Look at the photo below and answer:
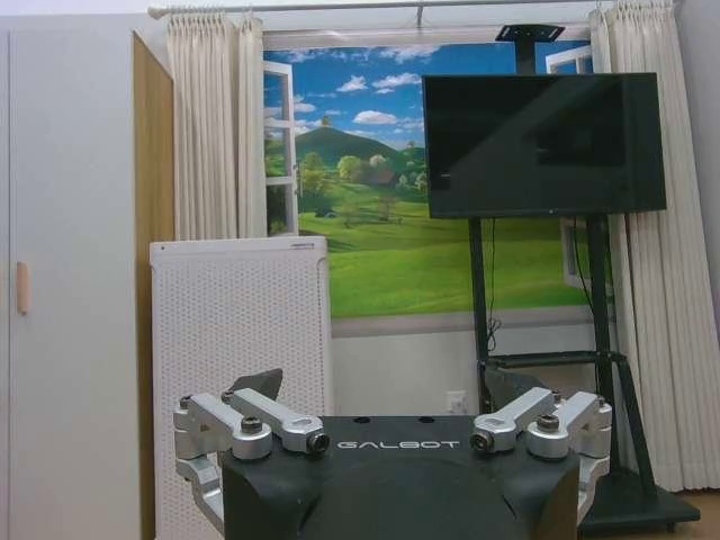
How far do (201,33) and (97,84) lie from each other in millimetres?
586

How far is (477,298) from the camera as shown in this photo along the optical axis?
1.807 metres

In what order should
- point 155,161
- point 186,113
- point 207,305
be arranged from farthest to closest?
point 186,113 > point 155,161 > point 207,305

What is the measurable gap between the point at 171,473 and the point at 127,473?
204 mm

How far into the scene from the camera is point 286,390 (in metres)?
1.382

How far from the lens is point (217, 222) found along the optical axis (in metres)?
1.778

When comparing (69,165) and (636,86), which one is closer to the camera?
(69,165)

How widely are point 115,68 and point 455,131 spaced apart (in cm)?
120.9

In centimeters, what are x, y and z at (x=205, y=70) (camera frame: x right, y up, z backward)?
(-64.6, 85.6, -182.7)

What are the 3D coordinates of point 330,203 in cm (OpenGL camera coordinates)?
(-13.6, 32.3, -195.4)

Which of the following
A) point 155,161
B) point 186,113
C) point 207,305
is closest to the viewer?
point 207,305

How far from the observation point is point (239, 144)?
1.816 meters

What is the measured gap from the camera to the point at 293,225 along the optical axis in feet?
6.379

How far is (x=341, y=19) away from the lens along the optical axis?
6.553 feet

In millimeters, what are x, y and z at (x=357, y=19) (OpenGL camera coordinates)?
(-17, 1168, -2001)

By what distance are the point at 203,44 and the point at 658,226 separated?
204.8cm

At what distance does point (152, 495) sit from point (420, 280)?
1.270 metres

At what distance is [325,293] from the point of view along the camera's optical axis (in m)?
1.424

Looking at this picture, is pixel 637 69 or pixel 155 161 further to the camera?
pixel 637 69

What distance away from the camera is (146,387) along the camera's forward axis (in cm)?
143.7

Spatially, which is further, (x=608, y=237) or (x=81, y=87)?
(x=608, y=237)

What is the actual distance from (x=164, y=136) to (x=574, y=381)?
1979mm

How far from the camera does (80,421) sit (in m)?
1.392
